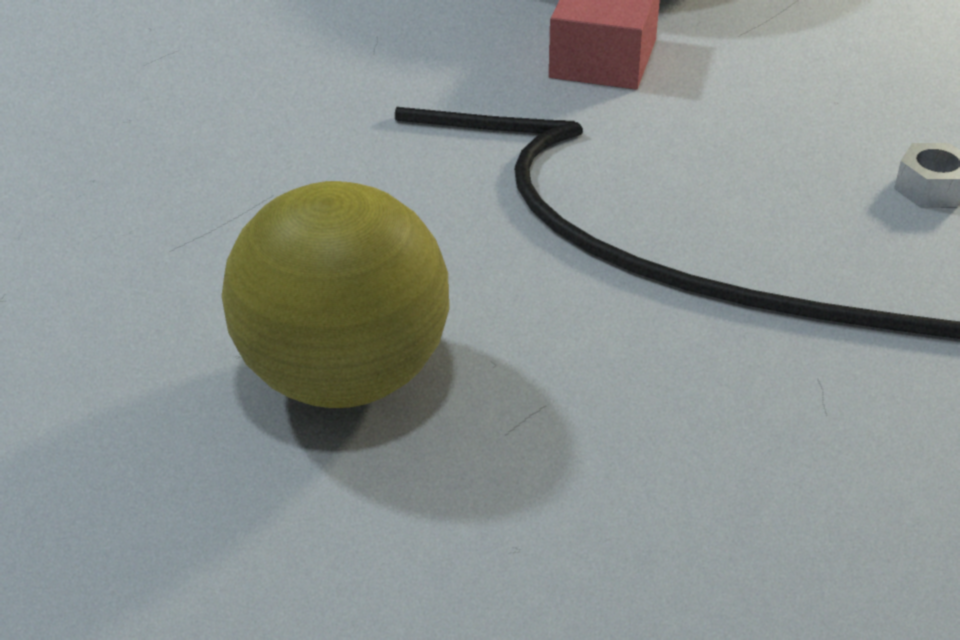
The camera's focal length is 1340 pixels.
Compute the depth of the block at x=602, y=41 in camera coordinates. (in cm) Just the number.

58.8

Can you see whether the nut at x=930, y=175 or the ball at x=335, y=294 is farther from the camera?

nut

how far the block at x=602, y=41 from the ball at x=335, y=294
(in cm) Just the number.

24.3

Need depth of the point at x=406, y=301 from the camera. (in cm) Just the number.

40.6

